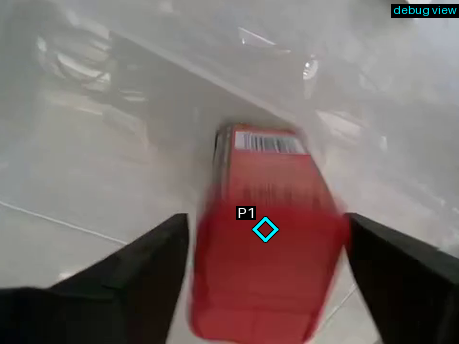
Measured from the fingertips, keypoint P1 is 1.6 cm away.
